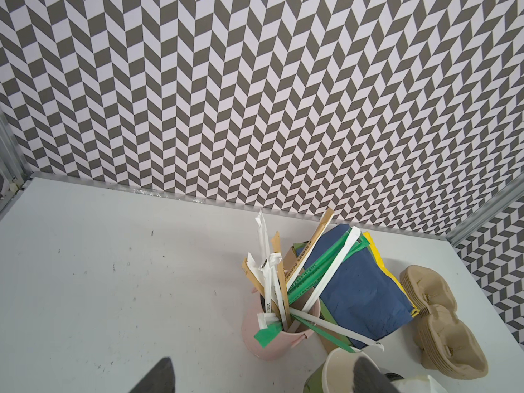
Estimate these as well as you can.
Please report the distance between the fingertips and the pink pot located at (286, 340). I need it in inches. about 10.3 inches
